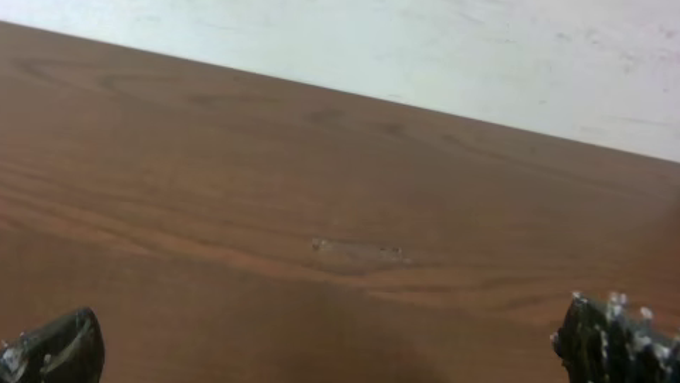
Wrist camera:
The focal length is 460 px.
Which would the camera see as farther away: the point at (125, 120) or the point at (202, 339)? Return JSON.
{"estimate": "point at (125, 120)"}
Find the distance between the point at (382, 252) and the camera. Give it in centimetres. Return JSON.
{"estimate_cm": 38.1}
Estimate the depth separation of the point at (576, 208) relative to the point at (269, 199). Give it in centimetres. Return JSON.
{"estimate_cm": 10.1}
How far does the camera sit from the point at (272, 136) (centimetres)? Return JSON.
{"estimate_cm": 48.9}
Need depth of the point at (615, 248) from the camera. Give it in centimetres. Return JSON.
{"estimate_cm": 45.9}
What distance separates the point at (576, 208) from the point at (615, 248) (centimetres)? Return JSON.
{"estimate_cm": 6.0}
